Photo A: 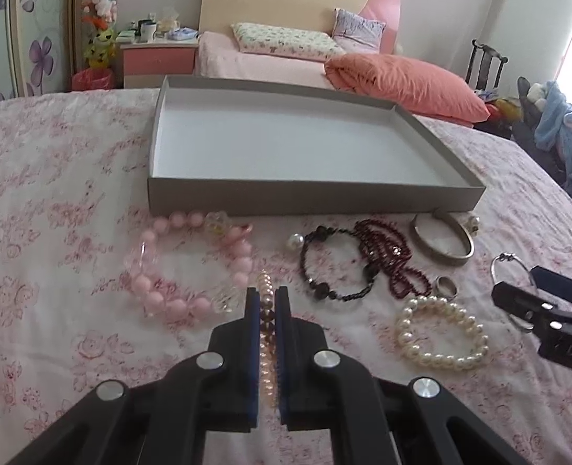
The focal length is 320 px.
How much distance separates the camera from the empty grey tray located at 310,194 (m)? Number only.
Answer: 0.237
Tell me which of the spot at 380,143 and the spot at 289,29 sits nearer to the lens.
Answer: spot at 380,143
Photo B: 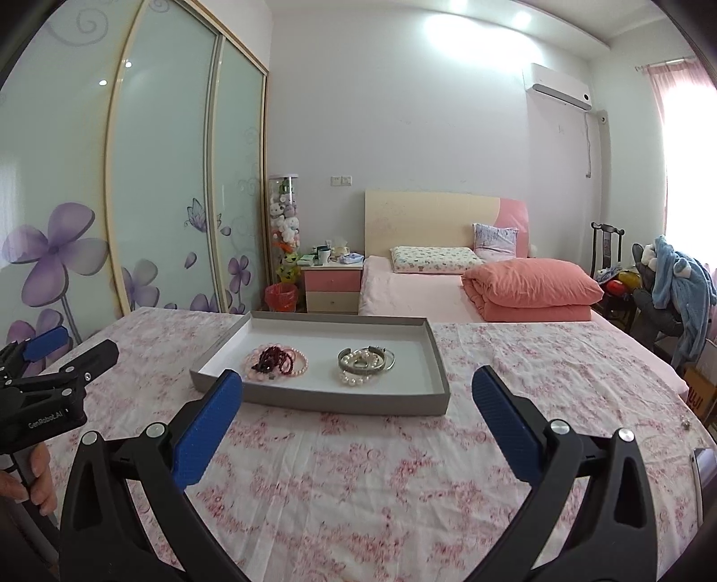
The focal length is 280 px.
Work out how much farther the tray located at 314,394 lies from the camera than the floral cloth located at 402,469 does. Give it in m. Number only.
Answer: 0.068
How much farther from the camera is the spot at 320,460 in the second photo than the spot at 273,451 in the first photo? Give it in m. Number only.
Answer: 0.104
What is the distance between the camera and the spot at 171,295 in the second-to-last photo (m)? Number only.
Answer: 0.178
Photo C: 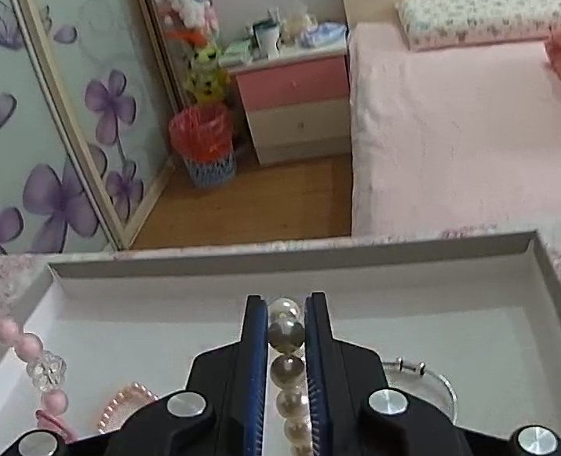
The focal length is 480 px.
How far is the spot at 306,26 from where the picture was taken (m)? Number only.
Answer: 1.887
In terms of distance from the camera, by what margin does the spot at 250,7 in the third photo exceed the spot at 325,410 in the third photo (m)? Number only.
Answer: 1.927
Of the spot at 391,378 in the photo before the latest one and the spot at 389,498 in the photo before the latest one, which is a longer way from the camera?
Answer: spot at 391,378 in the photo before the latest one
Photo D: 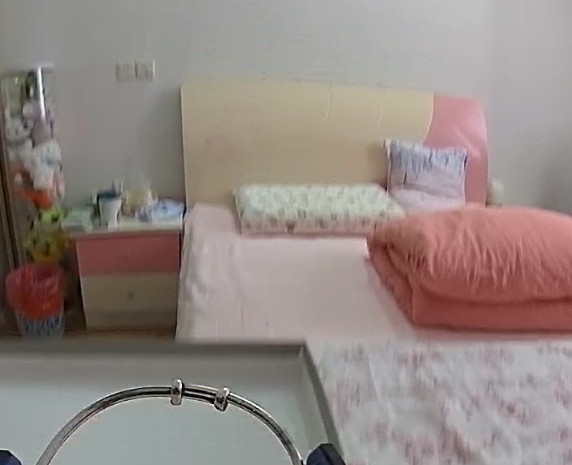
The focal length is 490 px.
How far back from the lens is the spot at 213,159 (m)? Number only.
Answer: 2.199
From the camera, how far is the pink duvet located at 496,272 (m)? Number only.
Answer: 1.165
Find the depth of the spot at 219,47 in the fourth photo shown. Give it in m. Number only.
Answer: 2.166
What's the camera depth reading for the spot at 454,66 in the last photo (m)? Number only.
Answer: 2.355
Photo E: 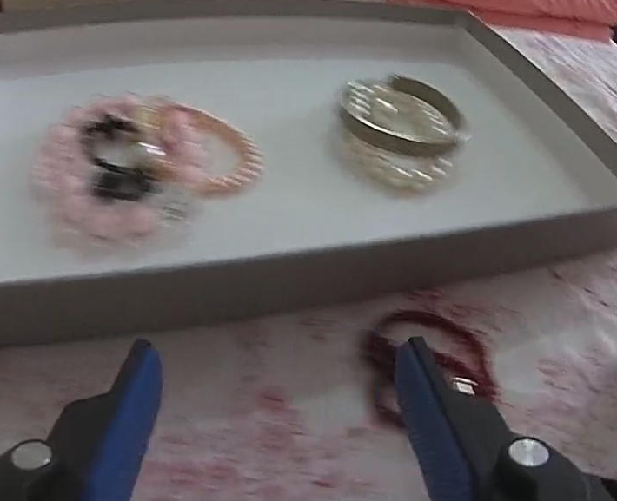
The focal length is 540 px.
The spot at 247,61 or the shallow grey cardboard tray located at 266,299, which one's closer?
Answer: shallow grey cardboard tray located at 266,299
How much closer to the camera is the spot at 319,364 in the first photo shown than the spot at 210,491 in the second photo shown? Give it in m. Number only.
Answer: 0.107
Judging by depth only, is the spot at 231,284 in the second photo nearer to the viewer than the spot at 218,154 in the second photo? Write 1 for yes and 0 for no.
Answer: 0
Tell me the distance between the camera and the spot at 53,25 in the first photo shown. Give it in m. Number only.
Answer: 1.171
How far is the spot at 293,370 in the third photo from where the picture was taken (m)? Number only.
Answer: 0.122
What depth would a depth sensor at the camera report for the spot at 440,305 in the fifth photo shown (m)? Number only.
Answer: 0.202
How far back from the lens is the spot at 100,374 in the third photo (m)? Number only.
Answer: 0.274
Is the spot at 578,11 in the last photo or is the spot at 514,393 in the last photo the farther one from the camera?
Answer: spot at 578,11 in the last photo
